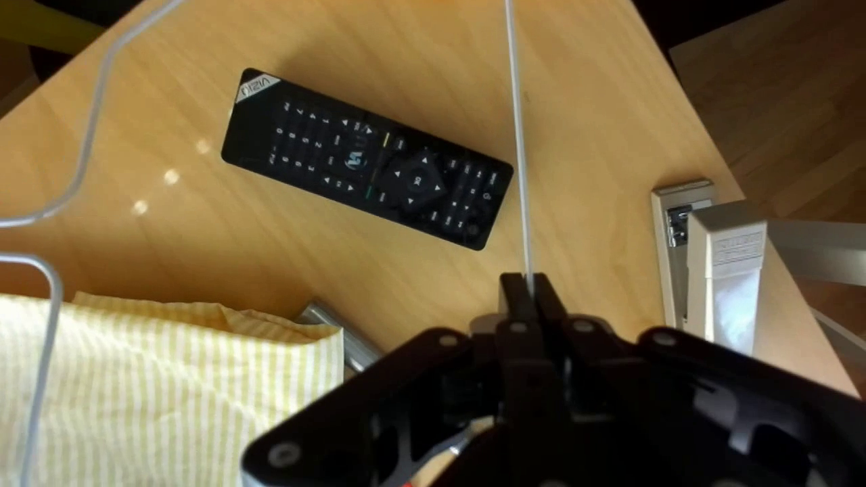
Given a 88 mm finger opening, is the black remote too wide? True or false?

False

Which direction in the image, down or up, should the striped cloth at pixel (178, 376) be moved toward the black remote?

up

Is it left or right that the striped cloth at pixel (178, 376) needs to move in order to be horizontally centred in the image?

right

